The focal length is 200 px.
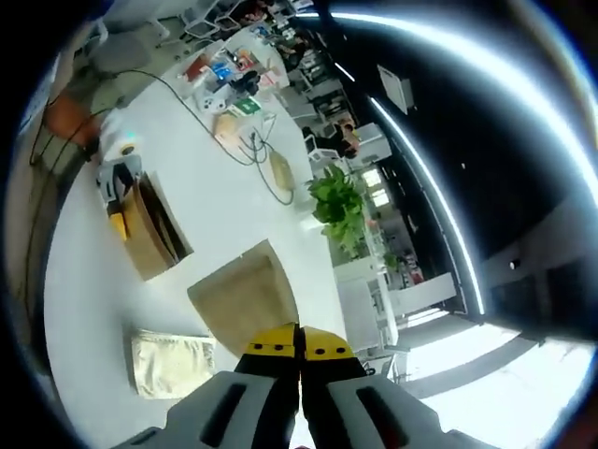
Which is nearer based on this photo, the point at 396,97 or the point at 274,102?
the point at 274,102

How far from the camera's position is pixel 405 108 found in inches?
117.19

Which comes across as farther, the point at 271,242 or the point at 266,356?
the point at 271,242

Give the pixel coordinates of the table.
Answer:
(84, 281)

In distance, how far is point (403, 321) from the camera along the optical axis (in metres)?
4.294

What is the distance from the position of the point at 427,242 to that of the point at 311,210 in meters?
4.932

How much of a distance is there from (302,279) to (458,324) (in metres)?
4.619

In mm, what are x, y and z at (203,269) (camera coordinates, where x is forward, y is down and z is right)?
(390, 87, -230)

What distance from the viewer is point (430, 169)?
328.3cm

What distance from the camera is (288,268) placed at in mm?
714

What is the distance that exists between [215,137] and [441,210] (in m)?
4.500

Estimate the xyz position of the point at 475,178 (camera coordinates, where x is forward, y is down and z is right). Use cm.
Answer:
(207.3, -76.5, 246.2)

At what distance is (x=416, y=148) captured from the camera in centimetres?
346.6

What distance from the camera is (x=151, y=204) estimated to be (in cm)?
18.0

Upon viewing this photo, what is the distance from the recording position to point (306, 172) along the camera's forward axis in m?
1.366

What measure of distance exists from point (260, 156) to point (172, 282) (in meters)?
0.659

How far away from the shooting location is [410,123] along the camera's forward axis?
3322 mm

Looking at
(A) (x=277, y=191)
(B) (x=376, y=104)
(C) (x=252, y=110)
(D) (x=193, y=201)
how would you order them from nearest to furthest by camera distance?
(D) (x=193, y=201) → (C) (x=252, y=110) → (A) (x=277, y=191) → (B) (x=376, y=104)
